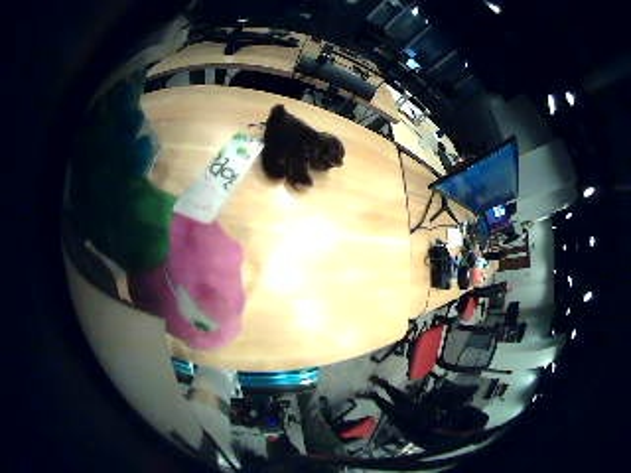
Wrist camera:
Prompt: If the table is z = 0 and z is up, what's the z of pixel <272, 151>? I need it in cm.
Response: 6.5 cm.

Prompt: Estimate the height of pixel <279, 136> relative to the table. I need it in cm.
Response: 8.5 cm.

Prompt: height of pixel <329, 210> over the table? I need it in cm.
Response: 0.0 cm.

